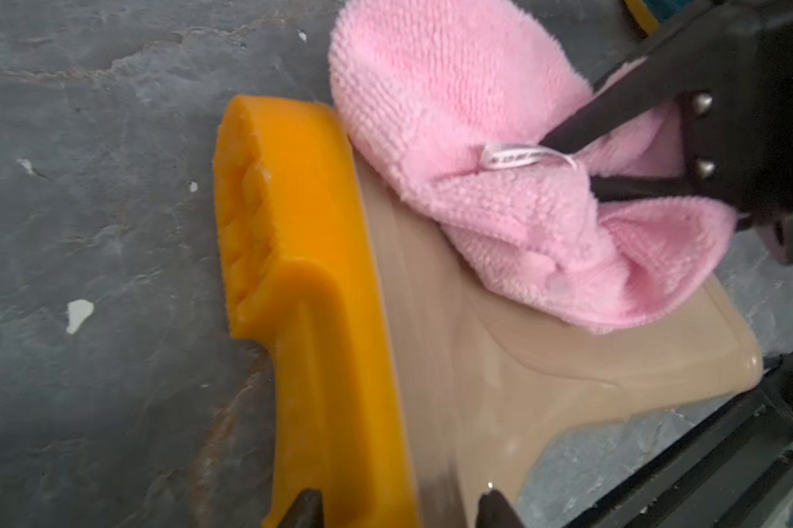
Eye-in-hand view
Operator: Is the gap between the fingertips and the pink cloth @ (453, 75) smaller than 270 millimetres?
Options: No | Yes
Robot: Yes
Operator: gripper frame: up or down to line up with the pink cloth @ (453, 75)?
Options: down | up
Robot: up
